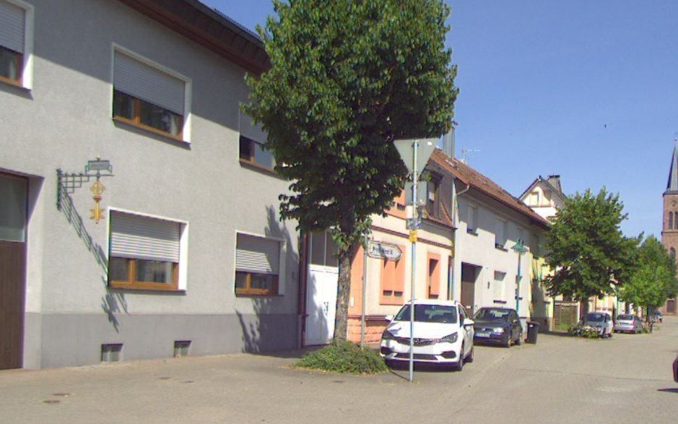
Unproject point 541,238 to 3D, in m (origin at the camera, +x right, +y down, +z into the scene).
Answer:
(14.11, 1.79, 49.27)

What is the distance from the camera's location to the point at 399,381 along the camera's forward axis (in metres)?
12.2

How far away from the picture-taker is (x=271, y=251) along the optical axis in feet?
62.6

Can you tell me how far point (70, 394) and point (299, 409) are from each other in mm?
3188

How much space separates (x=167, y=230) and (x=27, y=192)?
137 inches

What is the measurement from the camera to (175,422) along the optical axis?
791cm

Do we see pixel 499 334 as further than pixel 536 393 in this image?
Yes

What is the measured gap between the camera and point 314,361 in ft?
45.3

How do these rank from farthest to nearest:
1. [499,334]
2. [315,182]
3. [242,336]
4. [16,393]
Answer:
[499,334] → [242,336] → [315,182] → [16,393]

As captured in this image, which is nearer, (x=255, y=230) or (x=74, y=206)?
(x=74, y=206)

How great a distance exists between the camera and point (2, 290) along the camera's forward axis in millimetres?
11933

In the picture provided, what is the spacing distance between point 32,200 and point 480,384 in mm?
8291

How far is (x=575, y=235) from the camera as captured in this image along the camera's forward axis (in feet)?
133

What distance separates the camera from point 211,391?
10191 mm

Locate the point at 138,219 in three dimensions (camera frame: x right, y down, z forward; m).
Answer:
(-4.04, 0.16, 14.58)

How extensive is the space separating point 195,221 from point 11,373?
18.2 ft

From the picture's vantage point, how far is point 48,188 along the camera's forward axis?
12.4m

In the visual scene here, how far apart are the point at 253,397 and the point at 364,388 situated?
2131 millimetres

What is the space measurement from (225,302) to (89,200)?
464 cm

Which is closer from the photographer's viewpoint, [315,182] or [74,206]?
[74,206]

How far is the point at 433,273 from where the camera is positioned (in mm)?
29219

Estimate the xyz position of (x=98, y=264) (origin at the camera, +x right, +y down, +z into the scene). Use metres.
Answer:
(-4.47, 0.95, 13.33)

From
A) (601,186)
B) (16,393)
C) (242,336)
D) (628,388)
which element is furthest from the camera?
(601,186)
